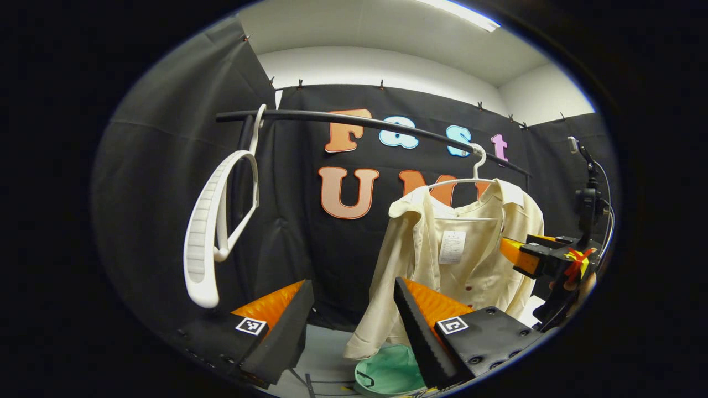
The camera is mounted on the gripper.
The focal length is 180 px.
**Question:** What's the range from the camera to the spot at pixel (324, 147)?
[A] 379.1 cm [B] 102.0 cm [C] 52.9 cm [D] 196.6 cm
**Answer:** [B] 102.0 cm

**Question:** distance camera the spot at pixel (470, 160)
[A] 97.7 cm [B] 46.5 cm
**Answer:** [A] 97.7 cm

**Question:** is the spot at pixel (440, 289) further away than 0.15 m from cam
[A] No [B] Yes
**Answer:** [B] Yes

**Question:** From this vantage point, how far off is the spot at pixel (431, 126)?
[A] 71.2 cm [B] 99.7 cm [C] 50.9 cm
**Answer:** [B] 99.7 cm

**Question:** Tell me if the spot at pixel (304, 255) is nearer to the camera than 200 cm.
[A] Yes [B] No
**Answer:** [A] Yes

